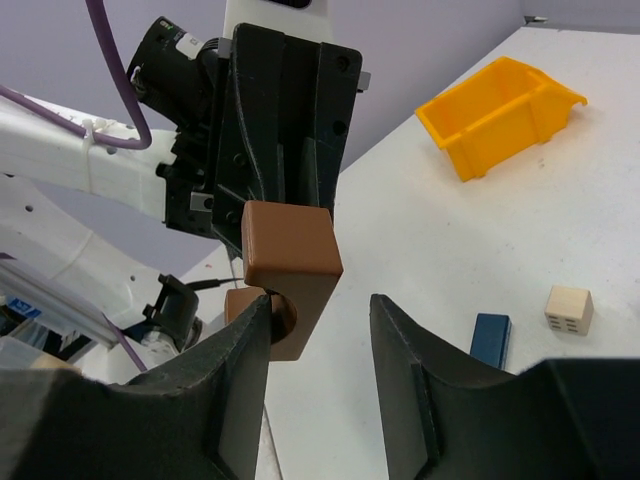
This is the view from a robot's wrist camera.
<question>What's the camera's distance to the spot at (77, 170)? Answer in millimeters. Number only.</question>
<answer>317</answer>
<question>distance from camera to the spot at (524, 245)? Answer in millimeters. Number only.</question>
<answer>433</answer>
<question>I want to know how far the spot at (5, 281) is from the camera. Answer in millimeters. Number only.</question>
<answer>632</answer>
<question>What's the depth to the spot at (144, 52)? Answer in millimeters. Number only.</question>
<answer>239</answer>
<question>Estimate the distance that separates the spot at (77, 170) and the spot at (5, 281). Answer in millimeters. Number only.</question>
<answer>464</answer>
<question>Estimate the camera's range to the spot at (137, 154). Answer in millimeters. Number only.</question>
<answer>298</answer>
<question>Based on this photo, what's the distance between the spot at (144, 52) and the spot at (524, 245)? Answer in millimeters. Number only.</question>
<answer>401</answer>
